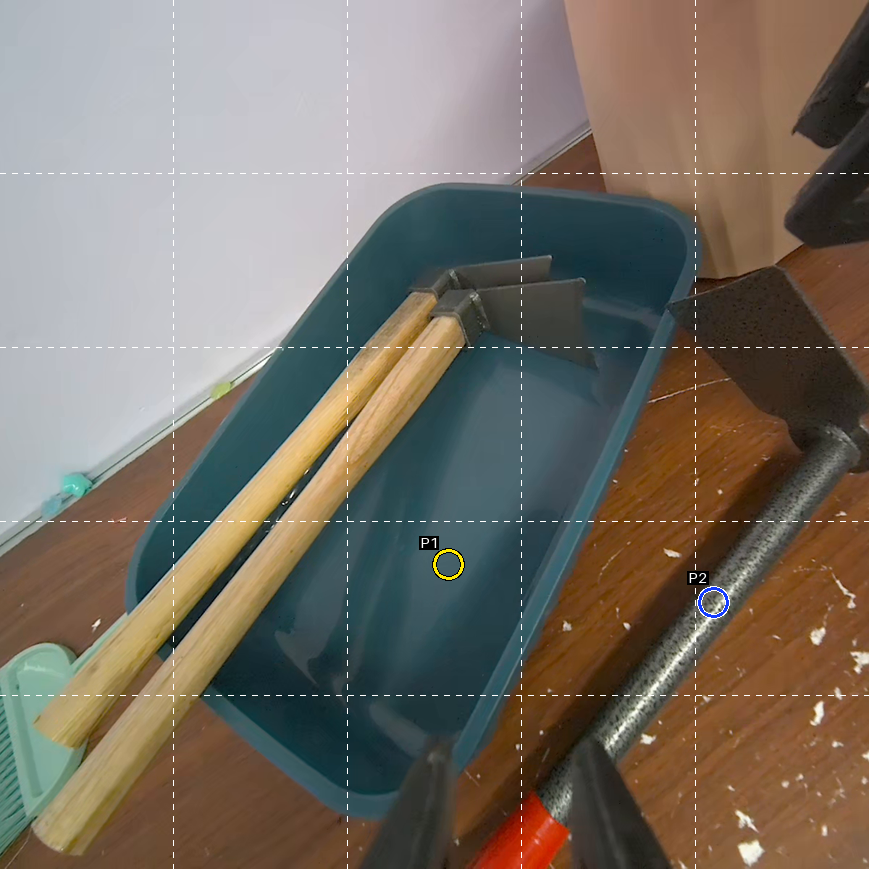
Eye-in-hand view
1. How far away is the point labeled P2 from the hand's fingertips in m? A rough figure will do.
0.17
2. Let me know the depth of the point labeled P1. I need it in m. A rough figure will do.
0.31
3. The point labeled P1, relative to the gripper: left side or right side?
left
